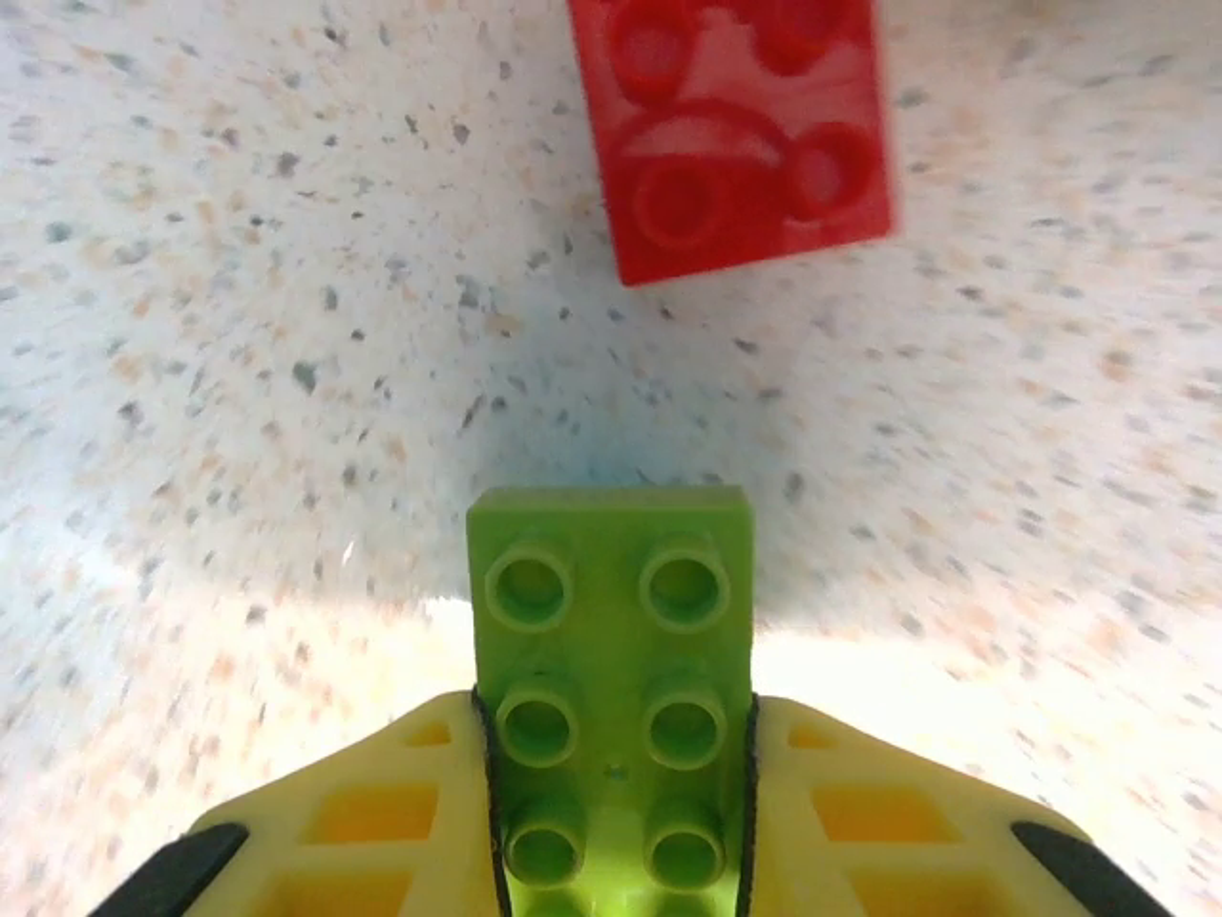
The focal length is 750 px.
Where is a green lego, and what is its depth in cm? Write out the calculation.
Pixel: (608, 593)
Edges: (482, 702), (751, 702)
Apparent span = 751 - 482 = 269 px
True span ~ 3.0 cm
Distance = focal length * true span / apparent span = 750 * 3.0 / 269 = 8.4 cm
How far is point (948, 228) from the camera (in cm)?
9.9
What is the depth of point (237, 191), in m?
0.102
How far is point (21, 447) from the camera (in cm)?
11.2
